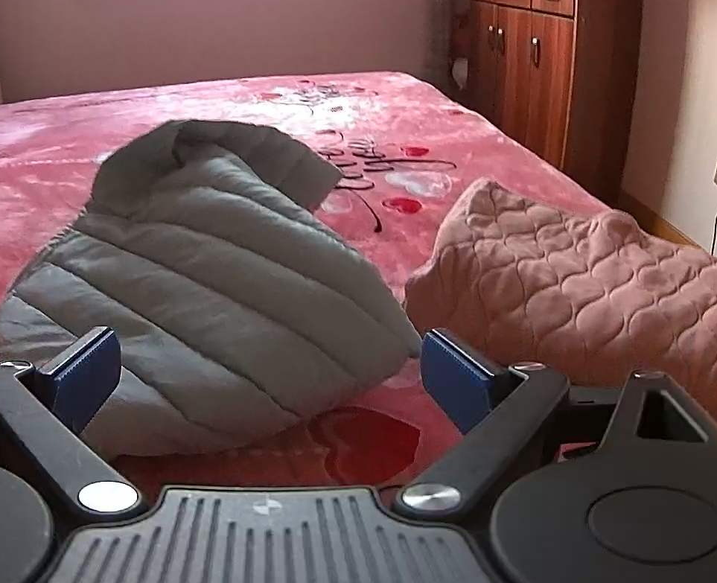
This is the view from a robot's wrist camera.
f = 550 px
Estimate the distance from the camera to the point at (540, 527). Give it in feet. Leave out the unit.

0.2

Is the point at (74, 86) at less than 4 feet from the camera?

no

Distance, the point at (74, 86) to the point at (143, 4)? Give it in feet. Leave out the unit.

1.6

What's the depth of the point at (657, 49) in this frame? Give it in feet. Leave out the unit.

4.7

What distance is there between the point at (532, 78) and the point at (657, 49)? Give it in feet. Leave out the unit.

1.6

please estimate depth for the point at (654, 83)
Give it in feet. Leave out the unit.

4.9

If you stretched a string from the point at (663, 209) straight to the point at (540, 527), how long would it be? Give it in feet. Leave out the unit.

5.9

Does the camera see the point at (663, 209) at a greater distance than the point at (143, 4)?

no

